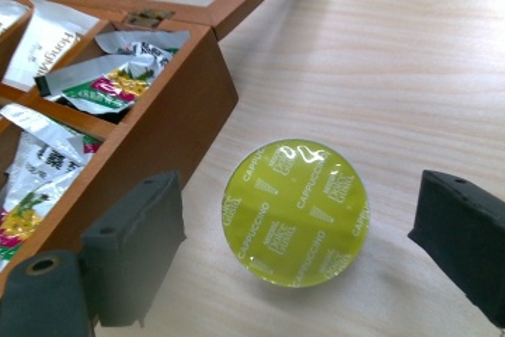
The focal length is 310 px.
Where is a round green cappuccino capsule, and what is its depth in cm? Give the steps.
Location: (295, 207)
Endpoints: (262, 147), (327, 278)
Size in pixels = √((327 - 262)² + (278 - 147)²) = 146 px
Real size ≈ 5.3 cm
Depth = focal length · real size / size in pixels = 310 · 5.3 / 146 = 11.3 cm
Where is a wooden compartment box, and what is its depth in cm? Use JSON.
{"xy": [159, 141], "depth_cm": 13.6}
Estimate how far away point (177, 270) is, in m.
0.143
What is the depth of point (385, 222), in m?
0.136
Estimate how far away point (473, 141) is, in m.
0.146
